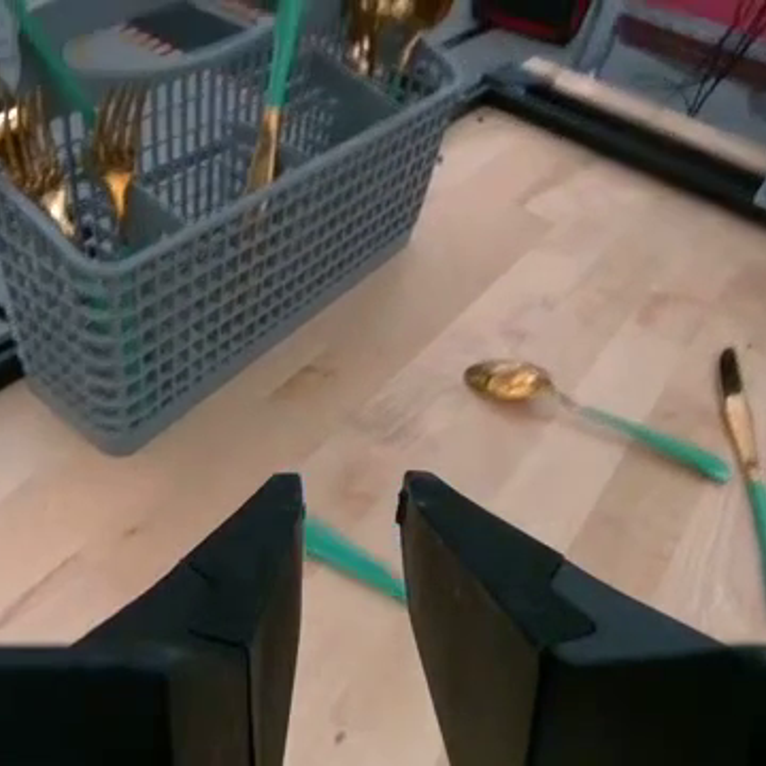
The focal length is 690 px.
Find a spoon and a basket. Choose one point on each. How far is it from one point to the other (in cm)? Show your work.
Spoon: at (509, 381), depth ~ 44.0 cm
Basket: at (150, 311), depth ~ 32.0 cm
Offset across the image ~ 20.6 cm
Depth offset = 44.0 - 32.0 = 12.0 cm
Distance = sqrt(offset across the image**2 + depth offset**2) = sqrt(20.6**2 + 12.0**2) = 23.8 cm
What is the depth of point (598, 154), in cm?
68.4
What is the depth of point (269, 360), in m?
0.44
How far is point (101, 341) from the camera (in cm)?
31.4
